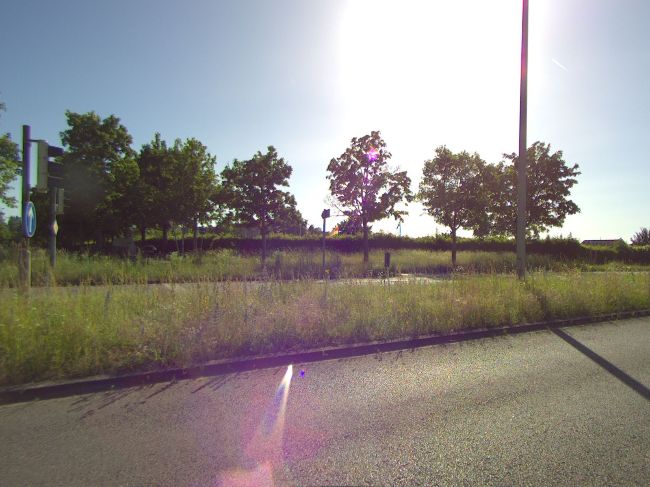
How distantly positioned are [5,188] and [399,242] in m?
37.1

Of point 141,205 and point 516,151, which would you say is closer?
point 516,151

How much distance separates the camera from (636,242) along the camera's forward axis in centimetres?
5997

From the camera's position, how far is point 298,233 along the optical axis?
1717 inches

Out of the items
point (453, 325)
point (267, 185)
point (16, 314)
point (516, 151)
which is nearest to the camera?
point (16, 314)

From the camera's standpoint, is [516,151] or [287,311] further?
[516,151]

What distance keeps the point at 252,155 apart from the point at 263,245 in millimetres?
7518

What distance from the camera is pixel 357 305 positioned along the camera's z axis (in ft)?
21.3

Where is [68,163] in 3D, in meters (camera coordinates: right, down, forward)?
(-18.41, -5.55, 29.69)

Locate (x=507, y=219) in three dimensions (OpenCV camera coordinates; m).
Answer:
(18.65, -2.35, 40.07)

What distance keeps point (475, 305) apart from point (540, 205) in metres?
36.8

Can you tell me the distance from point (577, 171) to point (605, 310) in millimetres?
34987

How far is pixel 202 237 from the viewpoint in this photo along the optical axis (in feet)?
149

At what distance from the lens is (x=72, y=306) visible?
5.48 m

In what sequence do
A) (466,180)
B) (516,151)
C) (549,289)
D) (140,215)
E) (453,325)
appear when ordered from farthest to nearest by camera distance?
(140,215)
(466,180)
(516,151)
(549,289)
(453,325)

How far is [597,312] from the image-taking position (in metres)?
8.54

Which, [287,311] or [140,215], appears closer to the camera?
[287,311]

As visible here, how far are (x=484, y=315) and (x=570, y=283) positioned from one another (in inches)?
153

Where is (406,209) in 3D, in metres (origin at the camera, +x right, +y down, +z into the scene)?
(6.95, -2.79, 33.81)

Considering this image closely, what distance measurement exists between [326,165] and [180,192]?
1736cm

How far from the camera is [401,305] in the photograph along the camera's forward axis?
7.54 meters

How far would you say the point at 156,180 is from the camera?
42492 mm

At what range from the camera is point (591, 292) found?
30.6 ft
